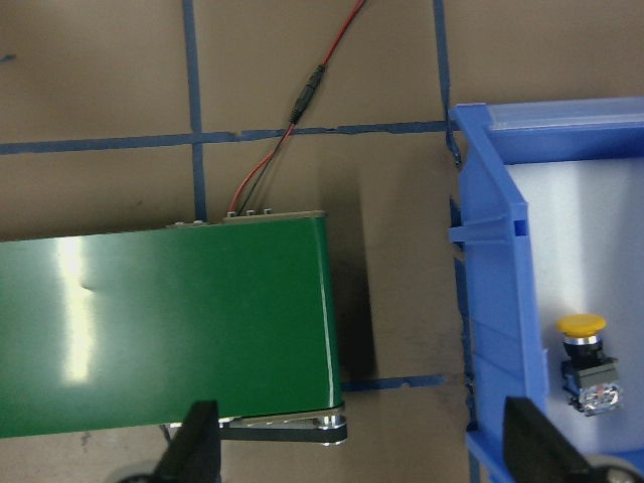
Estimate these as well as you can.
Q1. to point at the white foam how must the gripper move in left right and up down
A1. Right 22.0 centimeters / up 6.3 centimeters.

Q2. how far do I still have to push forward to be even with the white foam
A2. Around 26.6 centimeters.

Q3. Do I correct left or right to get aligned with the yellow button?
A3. Right.

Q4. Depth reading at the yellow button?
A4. Around 38.2 centimeters.

